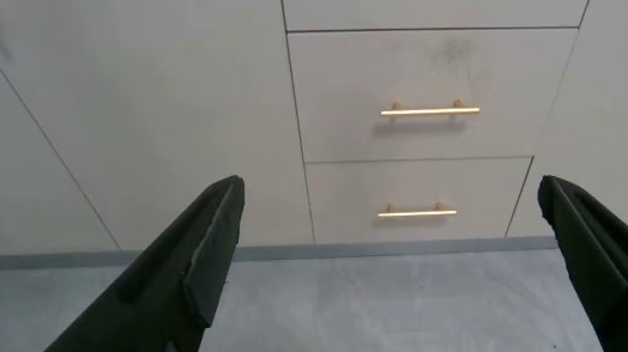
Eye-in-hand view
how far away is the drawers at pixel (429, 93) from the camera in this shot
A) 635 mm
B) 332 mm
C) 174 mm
A
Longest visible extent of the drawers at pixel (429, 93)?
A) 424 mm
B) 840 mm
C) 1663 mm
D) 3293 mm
A
